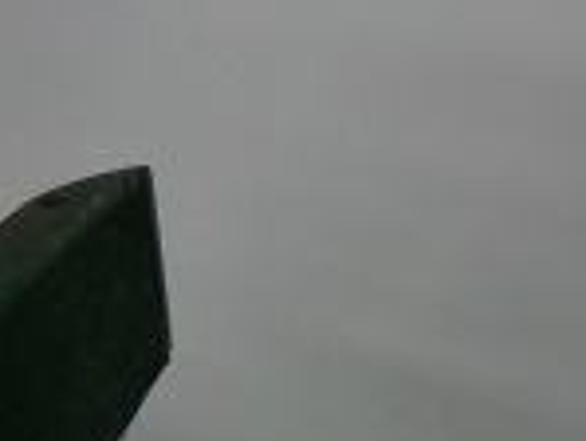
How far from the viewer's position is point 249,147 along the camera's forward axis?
15.7 centimetres

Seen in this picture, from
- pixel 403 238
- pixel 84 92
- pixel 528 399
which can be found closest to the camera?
pixel 528 399

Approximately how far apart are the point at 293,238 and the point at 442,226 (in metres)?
0.024

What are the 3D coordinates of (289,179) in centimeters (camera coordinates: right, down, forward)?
(0.0, -0.7, 15.0)

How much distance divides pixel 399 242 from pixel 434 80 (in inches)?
1.42

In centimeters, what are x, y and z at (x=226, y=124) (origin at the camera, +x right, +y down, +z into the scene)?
(-1.1, -1.8, 16.1)

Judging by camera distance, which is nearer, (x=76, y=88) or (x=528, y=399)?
(x=528, y=399)

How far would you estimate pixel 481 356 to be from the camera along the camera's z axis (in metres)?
0.122

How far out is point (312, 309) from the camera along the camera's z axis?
13.4cm

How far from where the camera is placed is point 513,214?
0.135m

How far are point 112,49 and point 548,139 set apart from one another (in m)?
0.091

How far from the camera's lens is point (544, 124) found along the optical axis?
14.4 cm

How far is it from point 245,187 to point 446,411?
54mm

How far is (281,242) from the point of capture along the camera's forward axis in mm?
143

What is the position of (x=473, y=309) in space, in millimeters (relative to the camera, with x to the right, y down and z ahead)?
(27, 13, 127)

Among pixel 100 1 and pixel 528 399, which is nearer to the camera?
pixel 528 399

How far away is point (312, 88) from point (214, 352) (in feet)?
0.177

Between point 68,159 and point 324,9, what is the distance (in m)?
0.056

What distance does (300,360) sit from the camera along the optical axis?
0.130 metres

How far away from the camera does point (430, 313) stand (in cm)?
12.8

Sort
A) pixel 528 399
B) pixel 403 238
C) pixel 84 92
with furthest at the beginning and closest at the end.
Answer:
1. pixel 84 92
2. pixel 403 238
3. pixel 528 399

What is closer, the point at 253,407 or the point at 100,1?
the point at 253,407

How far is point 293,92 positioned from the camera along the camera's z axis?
0.533ft
